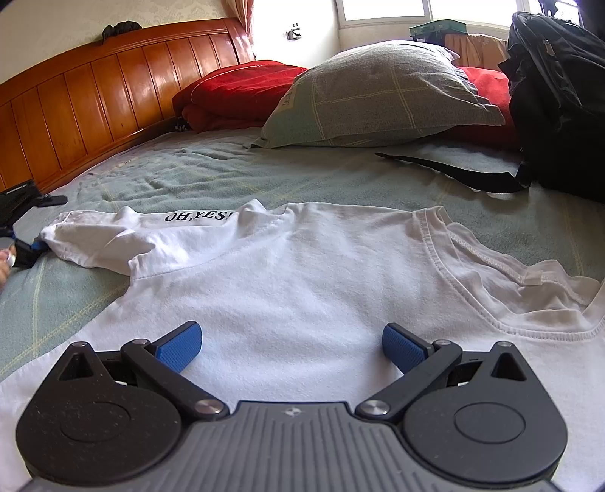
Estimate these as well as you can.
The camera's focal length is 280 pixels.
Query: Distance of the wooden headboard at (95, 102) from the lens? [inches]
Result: Around 30.9 inches.
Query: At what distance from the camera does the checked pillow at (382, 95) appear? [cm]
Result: Close to 38.0 centimetres.
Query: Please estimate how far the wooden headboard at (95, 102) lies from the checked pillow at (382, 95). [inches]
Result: It's about 42.6 inches.
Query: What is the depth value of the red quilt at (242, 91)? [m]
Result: Close to 0.704 metres.
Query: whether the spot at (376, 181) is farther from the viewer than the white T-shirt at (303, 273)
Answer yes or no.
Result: yes
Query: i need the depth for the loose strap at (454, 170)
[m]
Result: Close to 0.288 metres.
